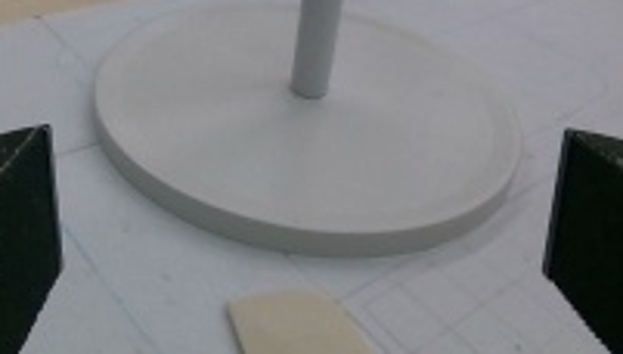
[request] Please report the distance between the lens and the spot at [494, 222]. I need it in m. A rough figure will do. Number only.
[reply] 0.30
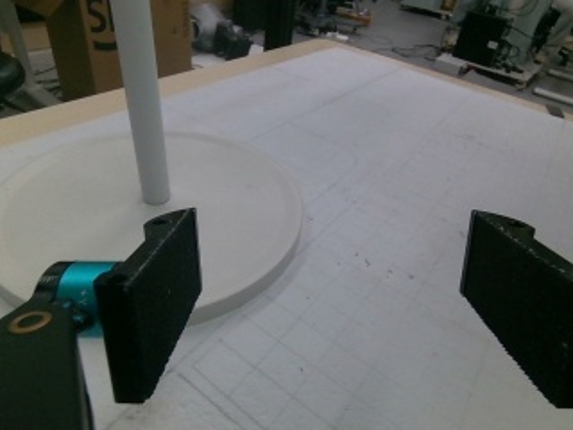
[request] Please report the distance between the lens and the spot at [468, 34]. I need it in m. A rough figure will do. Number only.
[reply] 2.46
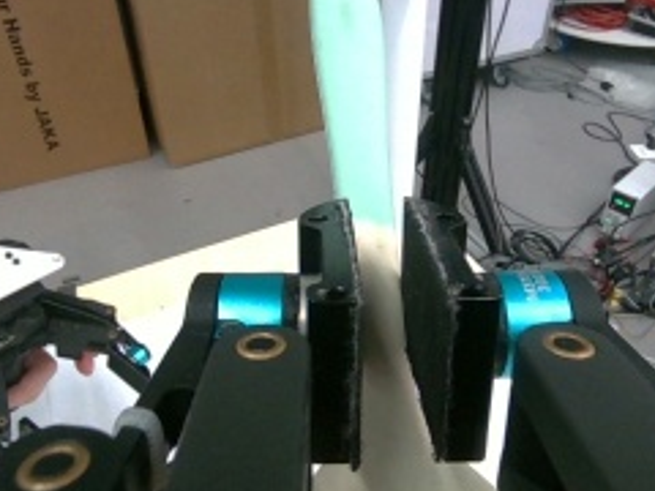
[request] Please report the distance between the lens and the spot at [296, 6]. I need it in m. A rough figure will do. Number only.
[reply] 1.78
